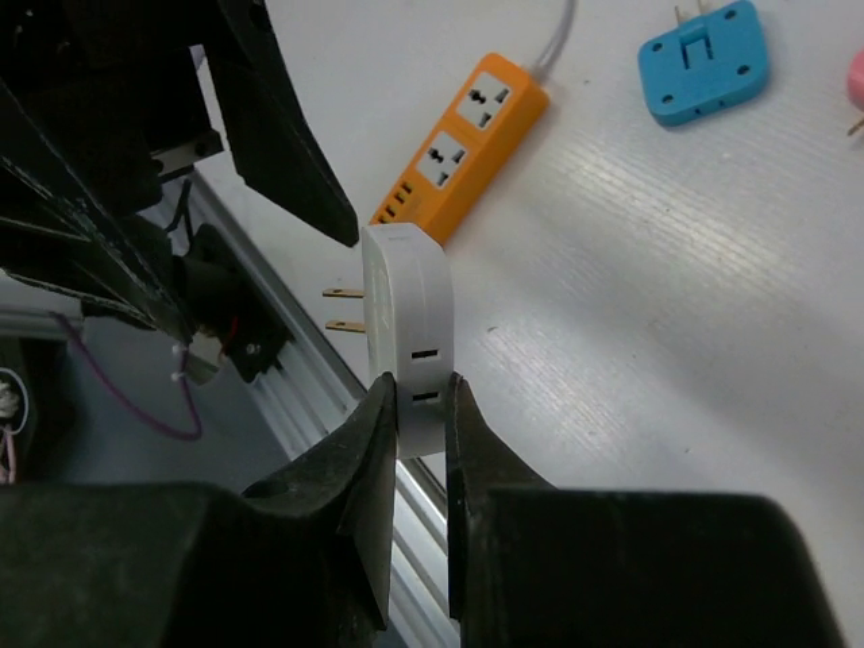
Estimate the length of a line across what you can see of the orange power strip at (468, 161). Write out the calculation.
True span ≈ 5.6 cm
Opposite edges: (430, 134), (492, 178)
Span in the image = √((492 - 430)² + (178 - 134)²) = 76 px
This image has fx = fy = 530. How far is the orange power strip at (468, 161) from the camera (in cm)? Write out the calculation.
Distance from the camera = focal length × true span / span in the image = 530 × 5.6 / 76 = 39.1 cm
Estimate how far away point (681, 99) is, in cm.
30.6
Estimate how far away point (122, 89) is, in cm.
17.7
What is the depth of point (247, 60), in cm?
17.9
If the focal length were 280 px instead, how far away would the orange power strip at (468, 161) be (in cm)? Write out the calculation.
Distance from the camera = focal length × true span / span in the image = 280 × 5.6 / 76 = 20.6 cm
